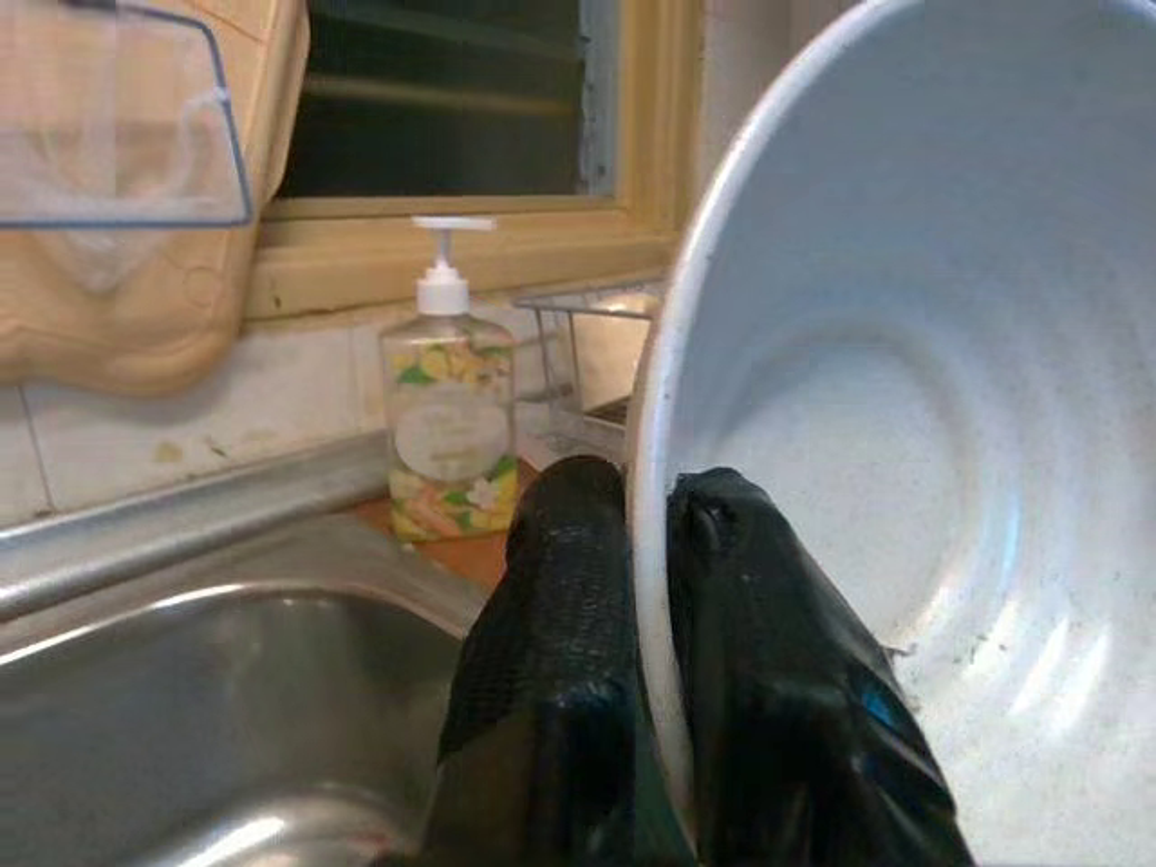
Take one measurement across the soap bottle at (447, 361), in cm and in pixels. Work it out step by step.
True size ≈ 18.2 cm
Edges: (445, 217), (450, 536)
Apparent size = √((450 − 445)² + (536 − 217)²) = 319 px
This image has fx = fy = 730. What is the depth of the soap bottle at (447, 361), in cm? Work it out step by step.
Distance from the camera = focal length × true size ÷ apparent size = 730 × 18.2 ÷ 319 = 41.6 cm
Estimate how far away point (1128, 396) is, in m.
0.145
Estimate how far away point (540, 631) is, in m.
0.061
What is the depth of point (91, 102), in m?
0.338
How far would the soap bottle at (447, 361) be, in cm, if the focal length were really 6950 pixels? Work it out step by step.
Distance from the camera = focal length × true size ÷ apparent size = 6950 × 18.2 ÷ 319 = 396.5 cm
